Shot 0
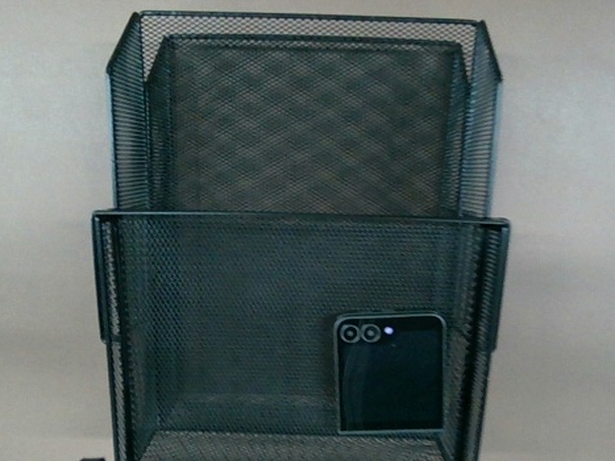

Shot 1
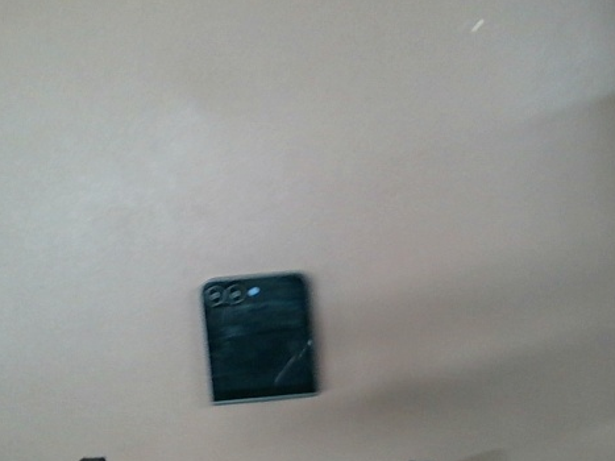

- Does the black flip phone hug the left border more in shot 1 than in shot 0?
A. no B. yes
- B. yes
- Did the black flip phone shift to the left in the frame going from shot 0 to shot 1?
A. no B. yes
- B. yes
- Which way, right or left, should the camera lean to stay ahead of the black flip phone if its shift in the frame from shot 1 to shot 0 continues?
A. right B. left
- A. right
